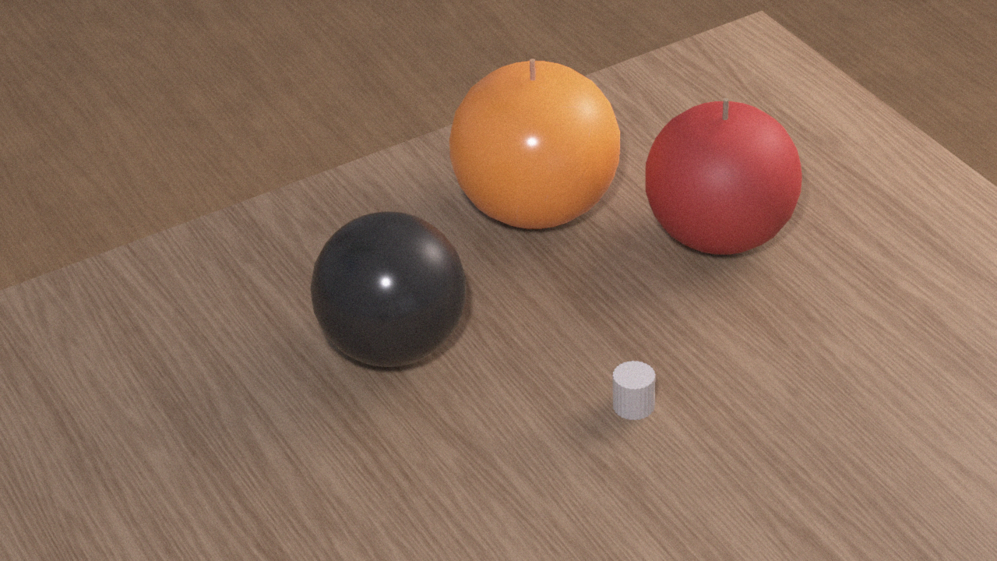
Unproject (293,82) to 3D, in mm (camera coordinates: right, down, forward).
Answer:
(-220, -212, 2331)

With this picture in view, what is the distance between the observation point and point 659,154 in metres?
0.971

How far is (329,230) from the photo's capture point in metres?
1.020

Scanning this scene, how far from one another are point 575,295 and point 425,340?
93 millimetres

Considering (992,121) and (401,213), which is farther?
(992,121)

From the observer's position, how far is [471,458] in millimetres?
897

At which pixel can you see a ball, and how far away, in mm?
(388, 289), 899 mm

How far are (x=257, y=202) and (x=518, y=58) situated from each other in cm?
133.7

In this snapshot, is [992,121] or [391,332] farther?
[992,121]

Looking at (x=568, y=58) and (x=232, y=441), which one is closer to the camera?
(x=232, y=441)

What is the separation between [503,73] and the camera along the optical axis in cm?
99.1

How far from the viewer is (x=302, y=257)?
3.298 ft

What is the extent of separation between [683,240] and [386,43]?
1.442m

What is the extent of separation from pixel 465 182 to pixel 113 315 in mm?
170

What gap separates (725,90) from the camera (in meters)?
1.099

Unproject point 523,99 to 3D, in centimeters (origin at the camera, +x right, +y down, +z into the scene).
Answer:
(1.1, -8.1, 97.3)

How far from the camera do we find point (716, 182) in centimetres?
95.2

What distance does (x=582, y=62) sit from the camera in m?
2.342
